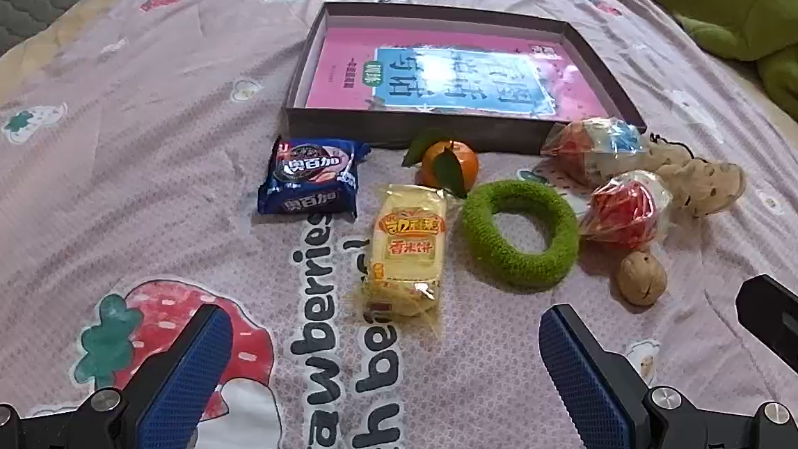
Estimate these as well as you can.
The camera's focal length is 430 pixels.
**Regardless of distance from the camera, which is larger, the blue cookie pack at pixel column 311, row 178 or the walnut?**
blue cookie pack

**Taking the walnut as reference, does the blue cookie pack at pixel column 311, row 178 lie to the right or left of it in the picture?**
left

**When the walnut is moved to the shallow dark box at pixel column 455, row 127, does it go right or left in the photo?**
left

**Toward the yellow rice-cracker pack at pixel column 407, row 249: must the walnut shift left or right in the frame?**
left

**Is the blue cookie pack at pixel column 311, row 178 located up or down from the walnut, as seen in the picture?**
up

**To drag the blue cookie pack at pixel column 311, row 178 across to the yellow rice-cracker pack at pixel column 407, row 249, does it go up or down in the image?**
down

